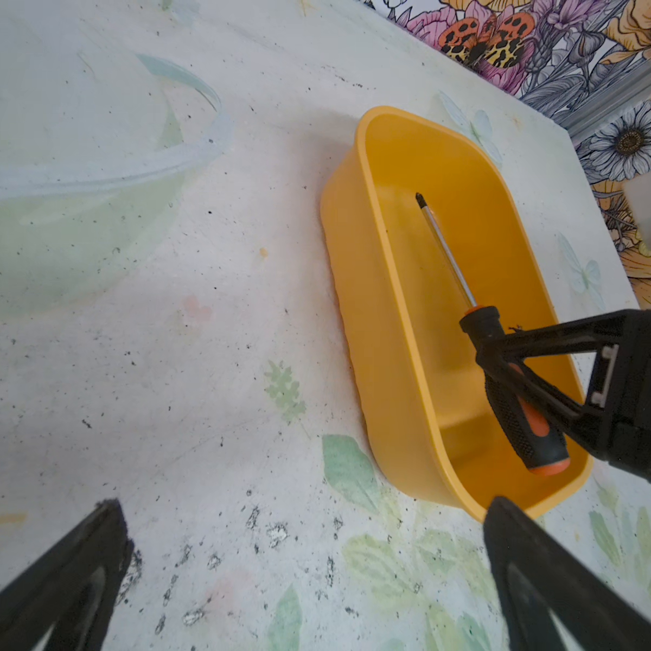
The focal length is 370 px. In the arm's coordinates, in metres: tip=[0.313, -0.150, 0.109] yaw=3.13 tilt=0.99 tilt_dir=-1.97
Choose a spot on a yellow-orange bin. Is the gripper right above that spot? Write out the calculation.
Yellow-orange bin: at (368, 315)
Going straight down, the gripper lands at: (200, 510)
Gap right in the picture: about 0.082 m
Gap up in the picture: about 0.099 m
Picture right, in the arm's axes = (cos(yaw), sin(yaw)) = (cos(3.13), sin(3.13)) = (-1.000, 0.012)
Picture up, in the arm's axes = (-sin(yaw), cos(yaw)) = (-0.012, -1.000)
Move = gap right * picture right + gap up * picture up = 0.082 * (-1.000, 0.012) + 0.099 * (-0.012, -1.000) = (-0.083, -0.098) m
New position = tip + move = (0.313, -0.150) + (-0.083, -0.098) = (0.230, -0.248) m
Distance to move = sqrt((-0.083)^2 + (-0.098)^2) = 0.128 m
Lined up (within 0.02 m)? 0.128 >= 0.02, so no
